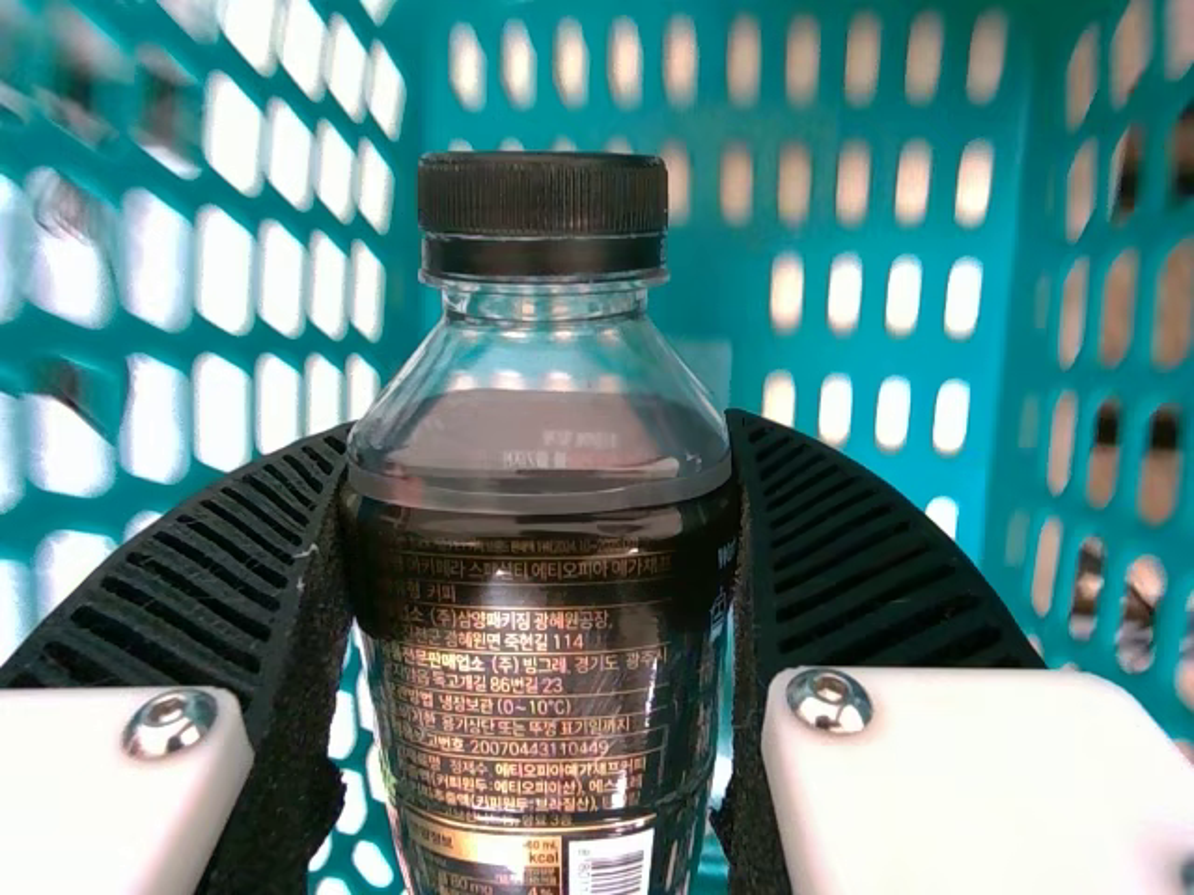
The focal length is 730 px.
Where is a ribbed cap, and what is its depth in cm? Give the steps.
Position in the image: (474, 194)
Edge pixels: (418, 194), (666, 194)
Apparent span = 666 - 418 = 248 px
Physical span ≈ 3.5 cm
Distance from the camera = focal length × physical span / apparent span = 730 × 3.5 / 248 = 10.3 cm
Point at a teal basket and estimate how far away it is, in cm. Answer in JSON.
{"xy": [930, 247], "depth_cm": 22.6}
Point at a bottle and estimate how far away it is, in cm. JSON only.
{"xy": [541, 498], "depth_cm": 9.5}
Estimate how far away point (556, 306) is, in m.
0.103
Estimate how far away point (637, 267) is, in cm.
10.4
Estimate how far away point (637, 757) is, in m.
0.106
